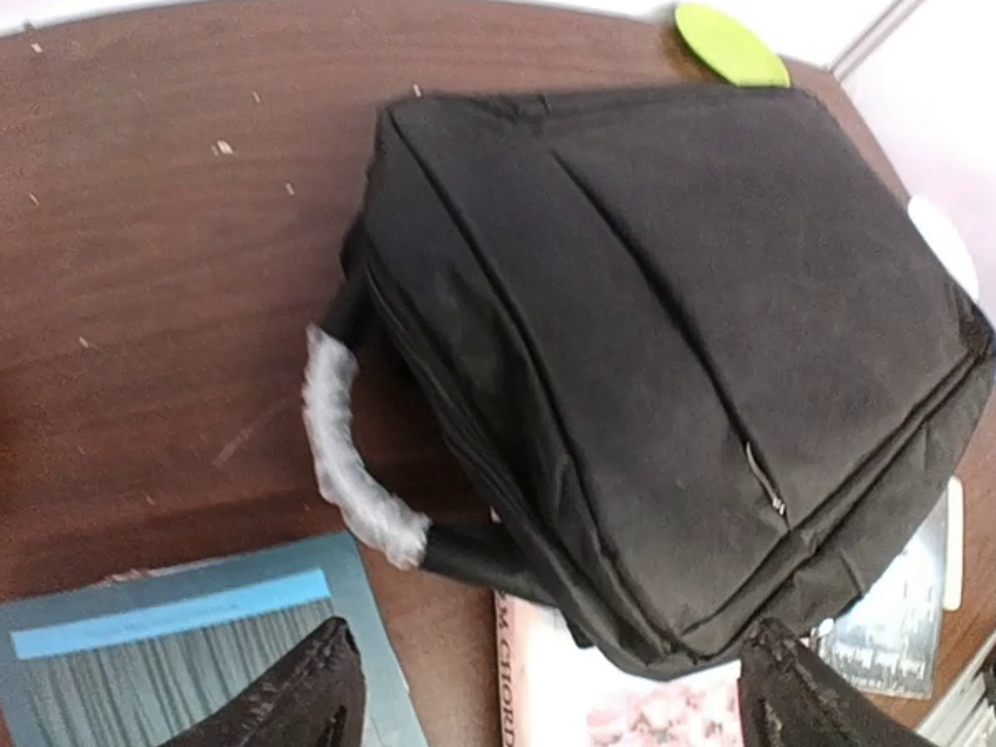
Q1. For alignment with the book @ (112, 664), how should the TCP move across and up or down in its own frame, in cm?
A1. Left: 16.6 cm, down: 7.7 cm.

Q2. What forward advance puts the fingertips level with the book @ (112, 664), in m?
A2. 0.022 m.

